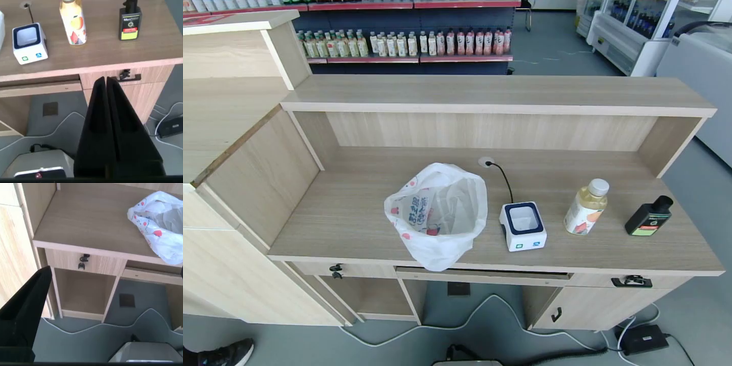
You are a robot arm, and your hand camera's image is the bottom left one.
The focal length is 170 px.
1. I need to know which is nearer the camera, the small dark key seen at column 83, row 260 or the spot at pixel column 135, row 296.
The small dark key seen at column 83, row 260
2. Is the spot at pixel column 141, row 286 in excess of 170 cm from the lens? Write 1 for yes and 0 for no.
0
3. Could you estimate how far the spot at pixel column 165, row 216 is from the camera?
About 66.6 cm
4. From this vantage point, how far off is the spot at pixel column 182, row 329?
About 104.8 cm
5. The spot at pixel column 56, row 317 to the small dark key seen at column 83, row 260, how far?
About 66.5 cm
